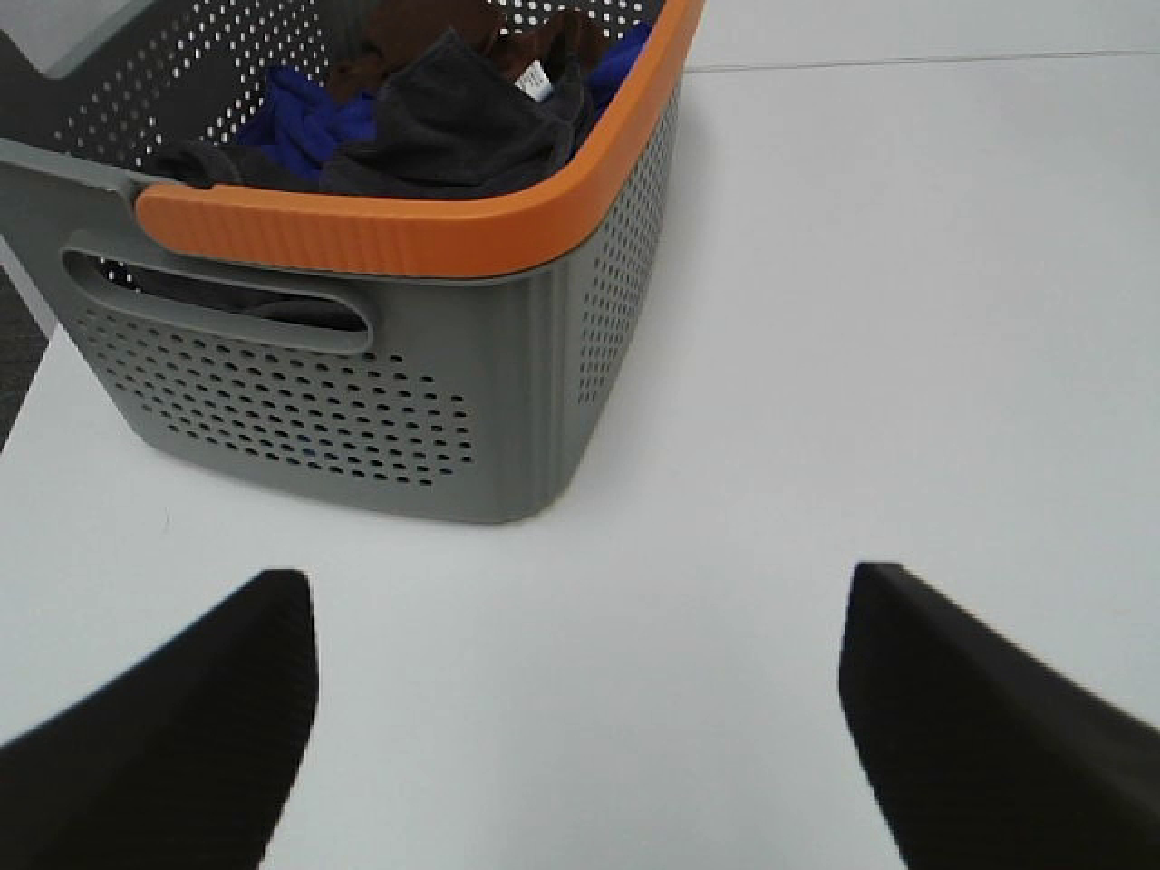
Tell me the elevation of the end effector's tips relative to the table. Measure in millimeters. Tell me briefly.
The drop is 247 millimeters.
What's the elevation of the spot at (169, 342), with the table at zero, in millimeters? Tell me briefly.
Its height is 107 millimeters.
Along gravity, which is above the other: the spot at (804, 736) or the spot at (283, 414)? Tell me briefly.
The spot at (283, 414) is higher.
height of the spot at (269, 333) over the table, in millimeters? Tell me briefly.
Its height is 128 millimeters.
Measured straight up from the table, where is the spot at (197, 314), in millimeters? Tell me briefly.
It's 129 millimeters up.
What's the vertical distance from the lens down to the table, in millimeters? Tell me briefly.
The camera is at 358 millimeters.
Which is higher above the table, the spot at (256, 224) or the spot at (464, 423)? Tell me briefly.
It's the spot at (256, 224).
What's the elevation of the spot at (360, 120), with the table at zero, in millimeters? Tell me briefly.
Its height is 69 millimeters.
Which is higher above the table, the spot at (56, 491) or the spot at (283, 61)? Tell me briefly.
The spot at (283, 61) is higher.
